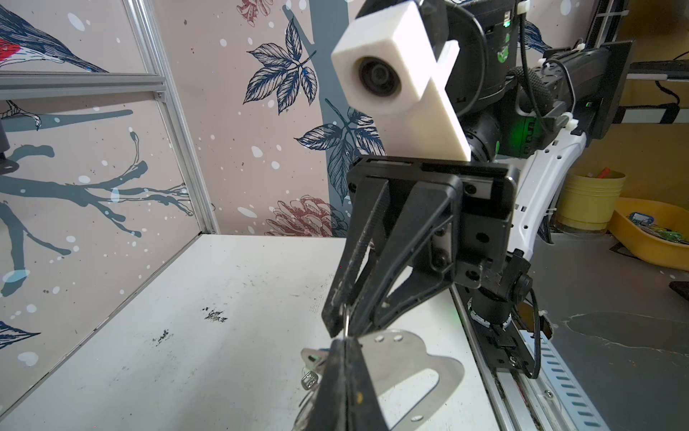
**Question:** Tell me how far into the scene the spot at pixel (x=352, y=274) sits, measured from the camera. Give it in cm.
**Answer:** 11.9cm.

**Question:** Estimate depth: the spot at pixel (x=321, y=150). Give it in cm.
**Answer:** 67.0cm or so.

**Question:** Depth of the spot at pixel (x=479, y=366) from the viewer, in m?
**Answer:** Roughly 0.387m.

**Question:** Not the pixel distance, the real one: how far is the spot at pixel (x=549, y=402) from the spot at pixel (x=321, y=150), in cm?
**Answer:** I'd say 63.0cm.

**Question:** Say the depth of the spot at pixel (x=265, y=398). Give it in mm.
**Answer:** I'd estimate 363mm.

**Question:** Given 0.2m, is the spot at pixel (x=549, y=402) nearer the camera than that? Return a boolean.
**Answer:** false

